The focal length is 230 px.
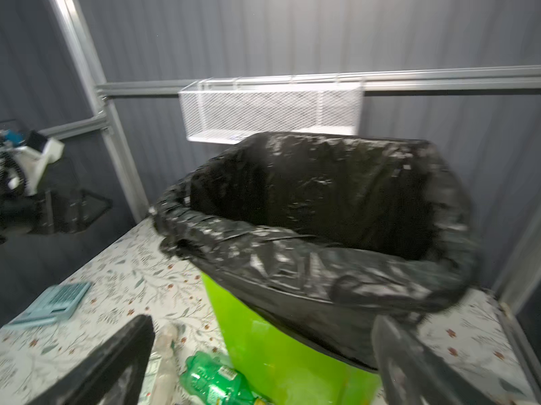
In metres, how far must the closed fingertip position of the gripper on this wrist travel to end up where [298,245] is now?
0.081

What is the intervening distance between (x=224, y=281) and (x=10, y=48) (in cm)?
84.4

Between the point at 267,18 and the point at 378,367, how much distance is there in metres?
0.582

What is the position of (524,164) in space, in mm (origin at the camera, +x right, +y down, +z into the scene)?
(492, -70, 454)

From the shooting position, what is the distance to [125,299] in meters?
0.601

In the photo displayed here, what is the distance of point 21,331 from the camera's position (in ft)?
1.763

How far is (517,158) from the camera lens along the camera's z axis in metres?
0.452

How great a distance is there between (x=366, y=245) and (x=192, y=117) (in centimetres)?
46.0

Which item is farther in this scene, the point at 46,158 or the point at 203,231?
the point at 46,158

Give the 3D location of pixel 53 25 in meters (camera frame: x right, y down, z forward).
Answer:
(-0.632, -0.486, 0.630)

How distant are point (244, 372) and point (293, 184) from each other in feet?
1.088

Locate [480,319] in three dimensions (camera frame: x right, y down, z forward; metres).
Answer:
(0.459, 0.240, 0.517)

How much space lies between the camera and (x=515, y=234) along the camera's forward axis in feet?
1.702

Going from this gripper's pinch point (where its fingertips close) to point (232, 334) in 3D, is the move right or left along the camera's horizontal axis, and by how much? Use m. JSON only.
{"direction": "left", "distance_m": 0.053}

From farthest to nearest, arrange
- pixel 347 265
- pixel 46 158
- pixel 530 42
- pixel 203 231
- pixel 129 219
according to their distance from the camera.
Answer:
pixel 129 219, pixel 530 42, pixel 46 158, pixel 203 231, pixel 347 265

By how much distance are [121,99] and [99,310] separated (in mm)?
603

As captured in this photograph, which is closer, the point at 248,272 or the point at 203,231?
the point at 248,272

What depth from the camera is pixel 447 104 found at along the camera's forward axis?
0.449 metres

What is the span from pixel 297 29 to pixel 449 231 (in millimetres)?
474

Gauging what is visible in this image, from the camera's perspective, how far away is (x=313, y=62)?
49.2 centimetres

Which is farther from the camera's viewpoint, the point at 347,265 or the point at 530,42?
the point at 530,42

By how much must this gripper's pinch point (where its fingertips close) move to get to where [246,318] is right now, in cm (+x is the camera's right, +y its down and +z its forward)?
(-2.6, 8.2, 17.9)

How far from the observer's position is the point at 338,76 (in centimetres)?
47.5

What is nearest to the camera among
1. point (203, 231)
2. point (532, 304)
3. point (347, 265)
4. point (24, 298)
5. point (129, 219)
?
point (347, 265)

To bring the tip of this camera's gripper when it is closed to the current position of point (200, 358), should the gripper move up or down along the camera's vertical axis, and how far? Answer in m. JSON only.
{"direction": "down", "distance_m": 0.226}

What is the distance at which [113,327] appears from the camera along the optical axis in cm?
53.9

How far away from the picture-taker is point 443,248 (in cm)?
17.3
